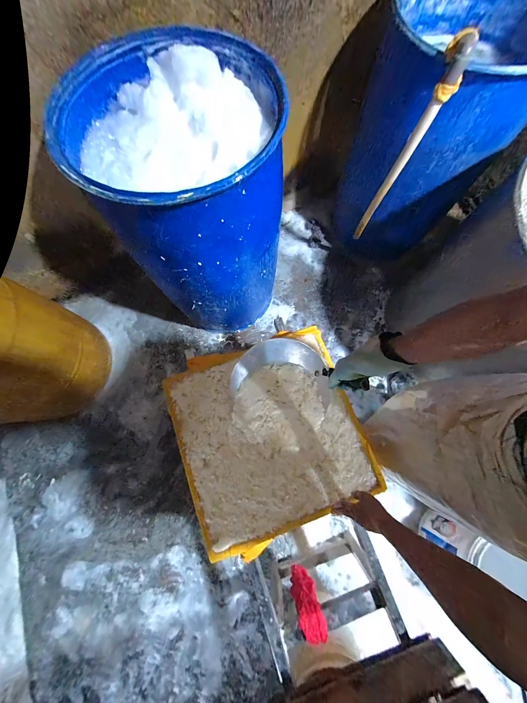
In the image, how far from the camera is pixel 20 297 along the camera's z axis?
917mm

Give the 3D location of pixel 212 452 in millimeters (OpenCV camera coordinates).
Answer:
(-160, 316, 765)

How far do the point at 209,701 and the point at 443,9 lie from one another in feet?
9.374

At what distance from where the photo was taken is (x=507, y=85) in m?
0.679

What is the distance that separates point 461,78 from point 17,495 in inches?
92.67

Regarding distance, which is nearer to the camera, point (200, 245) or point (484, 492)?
point (484, 492)

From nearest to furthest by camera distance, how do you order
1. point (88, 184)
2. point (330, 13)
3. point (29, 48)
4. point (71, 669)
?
point (88, 184) < point (29, 48) < point (330, 13) < point (71, 669)

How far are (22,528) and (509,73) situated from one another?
2.517m

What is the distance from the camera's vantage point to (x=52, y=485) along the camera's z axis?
49.50 inches

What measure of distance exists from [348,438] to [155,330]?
1190 millimetres

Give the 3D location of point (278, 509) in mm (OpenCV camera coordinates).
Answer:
(43, 462, 718)

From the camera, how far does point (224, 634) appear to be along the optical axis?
110.5 cm

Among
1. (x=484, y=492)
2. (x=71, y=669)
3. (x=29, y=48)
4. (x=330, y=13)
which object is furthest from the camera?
(x=71, y=669)

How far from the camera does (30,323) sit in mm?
940

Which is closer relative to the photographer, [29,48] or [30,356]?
[29,48]

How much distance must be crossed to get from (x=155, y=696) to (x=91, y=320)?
71.31 inches

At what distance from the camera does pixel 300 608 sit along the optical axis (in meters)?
0.809

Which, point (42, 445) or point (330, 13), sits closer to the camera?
point (330, 13)

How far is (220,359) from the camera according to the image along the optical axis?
36.72 inches

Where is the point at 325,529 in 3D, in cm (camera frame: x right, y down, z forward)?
(30.8, 88.6, 122.3)

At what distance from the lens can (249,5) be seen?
69.7cm

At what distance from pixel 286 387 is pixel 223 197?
55.1 cm

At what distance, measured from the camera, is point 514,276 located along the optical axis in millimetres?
1178
